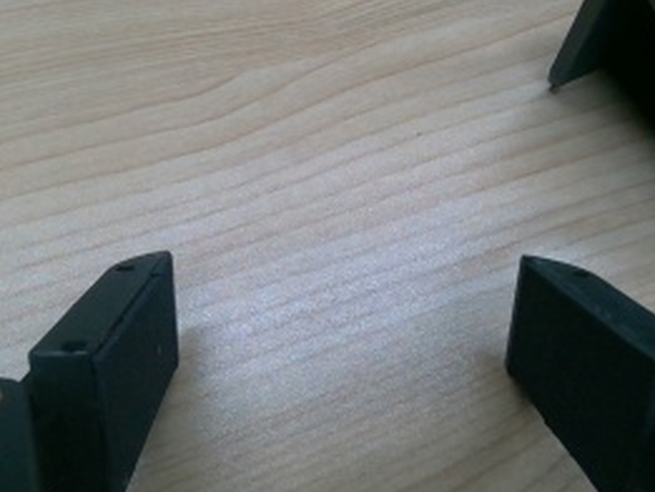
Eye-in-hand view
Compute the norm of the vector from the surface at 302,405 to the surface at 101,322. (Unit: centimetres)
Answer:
Around 4.6 cm.
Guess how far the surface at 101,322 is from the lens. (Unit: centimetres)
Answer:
7.0 cm, roughly.
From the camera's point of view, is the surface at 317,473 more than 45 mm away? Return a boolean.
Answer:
true
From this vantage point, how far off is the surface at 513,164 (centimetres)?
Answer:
Close to 13.6 cm.
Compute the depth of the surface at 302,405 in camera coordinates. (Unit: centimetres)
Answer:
It's roughly 10.3 cm from the lens.
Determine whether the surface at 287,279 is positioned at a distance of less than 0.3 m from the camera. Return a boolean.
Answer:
true
